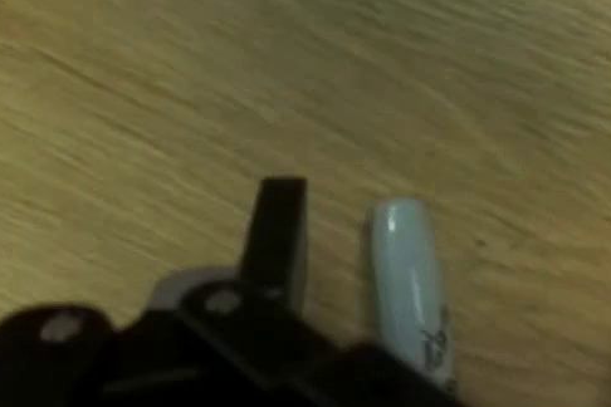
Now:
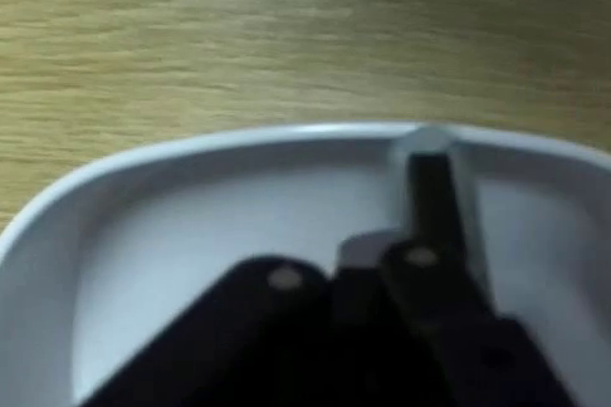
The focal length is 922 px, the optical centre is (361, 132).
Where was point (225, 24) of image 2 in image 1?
out of view
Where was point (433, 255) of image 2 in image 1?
on the gripper
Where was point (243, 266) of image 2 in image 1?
on the gripper
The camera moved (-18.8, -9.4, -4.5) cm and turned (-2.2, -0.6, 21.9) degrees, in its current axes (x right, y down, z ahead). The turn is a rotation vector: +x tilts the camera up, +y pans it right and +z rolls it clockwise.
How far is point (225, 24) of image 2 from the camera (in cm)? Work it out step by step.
Same point in image 1: out of view, so can't triangulate
Depth by eye ≈ 25.8 cm
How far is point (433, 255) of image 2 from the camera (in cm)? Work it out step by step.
Same point in image 1: it moves with the camera, so can't triangulate
Depth by eye ≈ 12.7 cm
